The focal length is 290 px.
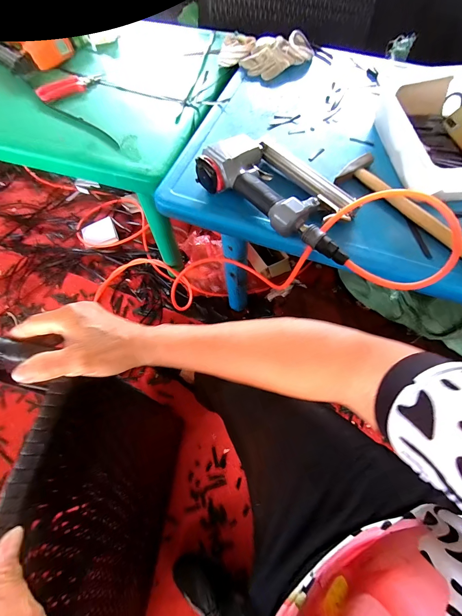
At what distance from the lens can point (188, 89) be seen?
2.217 ft

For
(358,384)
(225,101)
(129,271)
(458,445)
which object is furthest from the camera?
(129,271)

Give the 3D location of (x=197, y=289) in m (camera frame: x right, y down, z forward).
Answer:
(-0.108, -0.061, 0.942)

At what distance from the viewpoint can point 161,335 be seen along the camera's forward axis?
0.869 ft

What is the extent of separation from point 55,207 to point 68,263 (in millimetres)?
329

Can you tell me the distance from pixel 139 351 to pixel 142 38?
1.022 m

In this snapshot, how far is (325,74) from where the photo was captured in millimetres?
685

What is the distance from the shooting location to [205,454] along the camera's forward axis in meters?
0.779

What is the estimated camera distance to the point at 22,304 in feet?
3.242

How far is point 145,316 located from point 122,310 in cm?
8.5

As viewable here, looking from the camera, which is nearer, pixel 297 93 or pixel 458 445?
pixel 458 445

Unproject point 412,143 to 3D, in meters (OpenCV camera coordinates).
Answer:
(0.297, -0.268, 0.473)

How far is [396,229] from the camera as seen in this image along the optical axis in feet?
1.559

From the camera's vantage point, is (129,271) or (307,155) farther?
(129,271)

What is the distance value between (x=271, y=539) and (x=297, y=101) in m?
0.799

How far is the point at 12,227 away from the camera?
46.41 inches

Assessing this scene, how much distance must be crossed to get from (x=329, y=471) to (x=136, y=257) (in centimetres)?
91.2

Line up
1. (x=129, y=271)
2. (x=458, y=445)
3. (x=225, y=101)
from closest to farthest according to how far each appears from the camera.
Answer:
1. (x=458, y=445)
2. (x=225, y=101)
3. (x=129, y=271)

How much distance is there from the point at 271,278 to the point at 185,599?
2.753 feet

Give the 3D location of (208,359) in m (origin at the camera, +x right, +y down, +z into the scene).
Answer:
(-0.021, 0.047, 0.270)

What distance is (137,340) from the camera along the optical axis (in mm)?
257

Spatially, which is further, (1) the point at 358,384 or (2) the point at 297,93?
(2) the point at 297,93

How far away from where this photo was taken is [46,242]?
43.65 inches
